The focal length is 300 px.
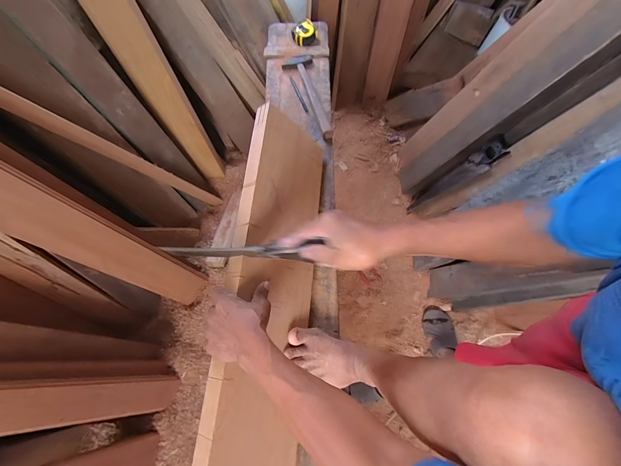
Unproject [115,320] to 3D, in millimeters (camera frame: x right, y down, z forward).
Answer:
(-546, 245, 837)

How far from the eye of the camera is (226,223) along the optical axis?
1069 millimetres

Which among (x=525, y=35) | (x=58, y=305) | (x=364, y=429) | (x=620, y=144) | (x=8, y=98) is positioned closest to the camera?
(x=364, y=429)

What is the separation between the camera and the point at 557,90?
32.56 inches

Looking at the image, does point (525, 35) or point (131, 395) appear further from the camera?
point (525, 35)

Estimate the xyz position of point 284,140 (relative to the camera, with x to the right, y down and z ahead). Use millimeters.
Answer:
(-55, -197, 637)

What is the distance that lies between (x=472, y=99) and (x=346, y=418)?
1169 mm

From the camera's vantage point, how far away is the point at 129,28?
737mm

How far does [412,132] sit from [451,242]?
45.44 inches

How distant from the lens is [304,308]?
62.1cm

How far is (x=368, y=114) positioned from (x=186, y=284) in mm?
1134

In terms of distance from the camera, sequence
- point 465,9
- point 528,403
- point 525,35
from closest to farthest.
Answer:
point 528,403 < point 525,35 < point 465,9

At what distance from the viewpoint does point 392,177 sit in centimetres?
139.6

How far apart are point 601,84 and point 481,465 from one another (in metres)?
1.050

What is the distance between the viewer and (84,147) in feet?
2.283

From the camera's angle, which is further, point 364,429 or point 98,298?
point 98,298

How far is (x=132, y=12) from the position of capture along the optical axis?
28.31 inches

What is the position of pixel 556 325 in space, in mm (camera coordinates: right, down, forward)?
(441, 165, 536)

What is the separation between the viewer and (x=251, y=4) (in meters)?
1.107

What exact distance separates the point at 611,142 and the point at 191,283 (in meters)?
1.100

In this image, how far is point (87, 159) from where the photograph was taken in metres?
0.721

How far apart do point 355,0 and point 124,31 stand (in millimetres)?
824
